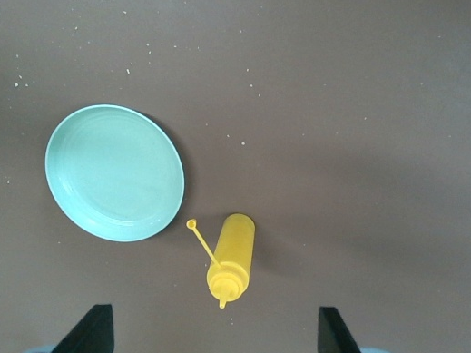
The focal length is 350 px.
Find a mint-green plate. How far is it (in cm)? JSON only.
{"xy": [114, 171], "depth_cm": 50.7}
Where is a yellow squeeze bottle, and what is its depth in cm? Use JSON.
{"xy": [229, 270], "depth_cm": 37.9}
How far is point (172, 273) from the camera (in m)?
0.562
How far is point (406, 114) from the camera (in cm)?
45.1
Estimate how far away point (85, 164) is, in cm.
50.6
